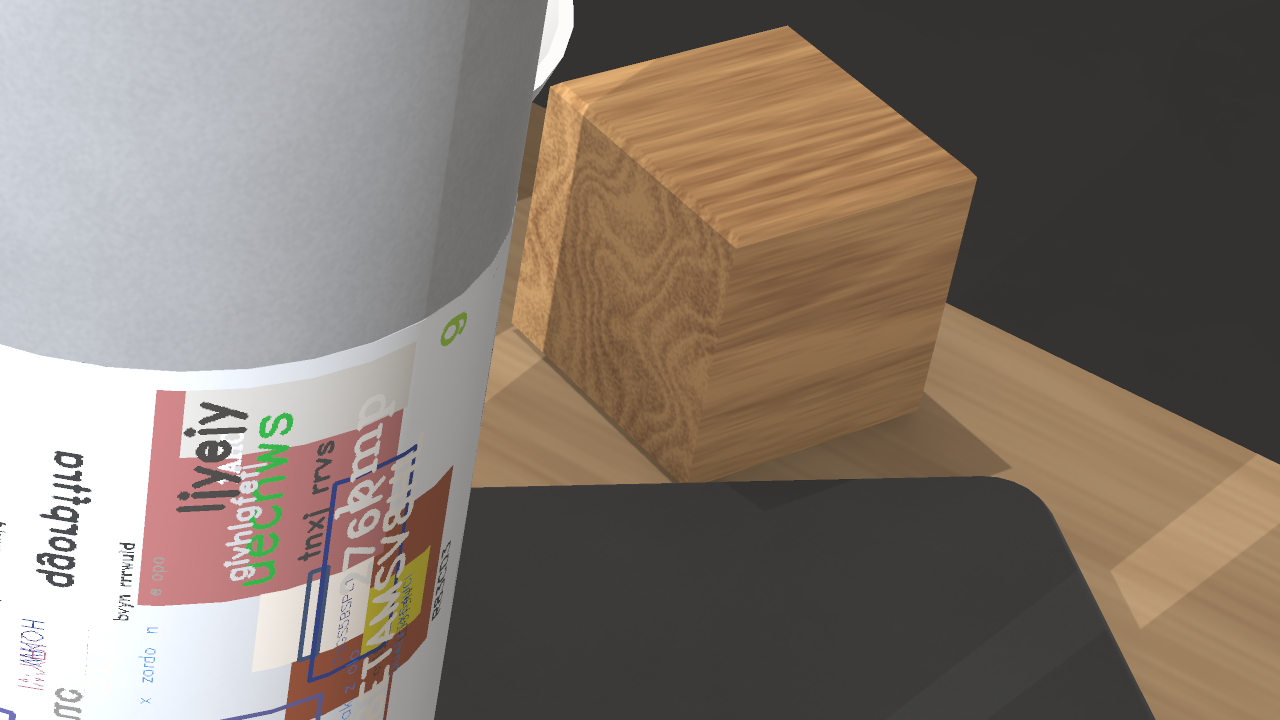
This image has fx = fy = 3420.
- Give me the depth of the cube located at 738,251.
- 594 mm
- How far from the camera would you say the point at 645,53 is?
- 2556 mm
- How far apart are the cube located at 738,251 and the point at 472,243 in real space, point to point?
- 206 mm
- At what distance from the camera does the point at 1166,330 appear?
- 2363 mm
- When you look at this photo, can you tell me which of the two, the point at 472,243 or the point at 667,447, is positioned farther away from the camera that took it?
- the point at 667,447
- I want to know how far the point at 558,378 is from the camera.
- 648 mm
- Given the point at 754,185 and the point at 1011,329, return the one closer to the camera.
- the point at 754,185
